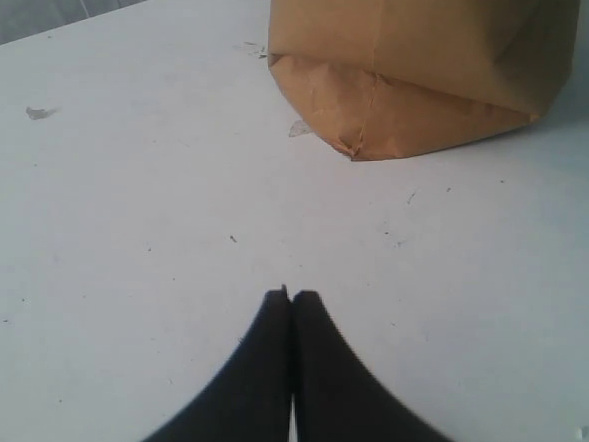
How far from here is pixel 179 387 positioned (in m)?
0.252

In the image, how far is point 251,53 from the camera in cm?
50.2

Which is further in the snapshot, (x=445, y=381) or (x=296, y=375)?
(x=445, y=381)

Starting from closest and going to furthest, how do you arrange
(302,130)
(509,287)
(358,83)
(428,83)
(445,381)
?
(445,381), (509,287), (428,83), (358,83), (302,130)

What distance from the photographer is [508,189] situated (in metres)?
0.325

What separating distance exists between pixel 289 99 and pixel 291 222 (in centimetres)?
11.9

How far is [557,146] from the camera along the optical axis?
0.350 meters

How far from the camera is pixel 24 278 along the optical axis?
316mm

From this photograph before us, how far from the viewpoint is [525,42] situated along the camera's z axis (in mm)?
257

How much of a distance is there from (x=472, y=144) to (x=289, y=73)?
5.71 inches

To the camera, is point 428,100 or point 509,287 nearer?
point 509,287

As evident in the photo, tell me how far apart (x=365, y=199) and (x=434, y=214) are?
0.149 ft

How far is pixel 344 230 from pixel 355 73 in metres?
0.112

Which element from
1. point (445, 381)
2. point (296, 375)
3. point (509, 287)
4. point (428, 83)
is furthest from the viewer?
point (428, 83)

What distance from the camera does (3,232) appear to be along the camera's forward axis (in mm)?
349

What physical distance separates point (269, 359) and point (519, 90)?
0.259 meters

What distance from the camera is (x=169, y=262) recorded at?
0.311 metres

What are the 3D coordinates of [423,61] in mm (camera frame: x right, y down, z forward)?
(72, -89, 272)

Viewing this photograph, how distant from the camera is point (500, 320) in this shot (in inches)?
10.20

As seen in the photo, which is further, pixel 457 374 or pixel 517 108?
pixel 517 108

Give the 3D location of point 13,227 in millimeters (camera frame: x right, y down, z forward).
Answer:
(-200, 4, 351)

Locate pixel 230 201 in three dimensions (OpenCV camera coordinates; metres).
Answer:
(-0.045, -0.014, 0.346)

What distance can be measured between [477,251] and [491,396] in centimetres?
8.8
